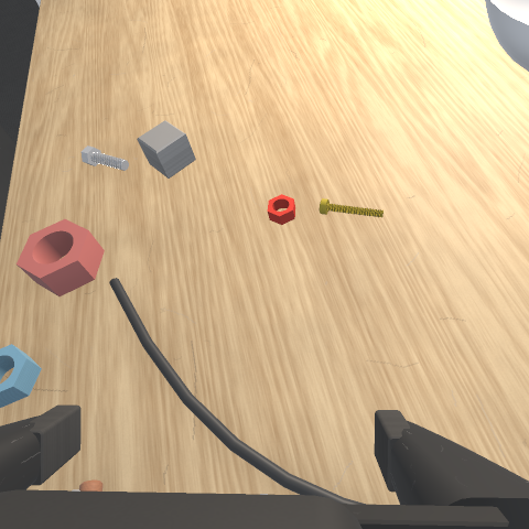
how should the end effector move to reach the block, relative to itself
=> Left by 65mm / up by 130mm / forward by 157mm
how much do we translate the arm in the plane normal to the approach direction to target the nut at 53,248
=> Left by 130mm / up by 62mm
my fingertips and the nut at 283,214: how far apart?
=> 152mm
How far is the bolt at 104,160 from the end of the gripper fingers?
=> 250mm
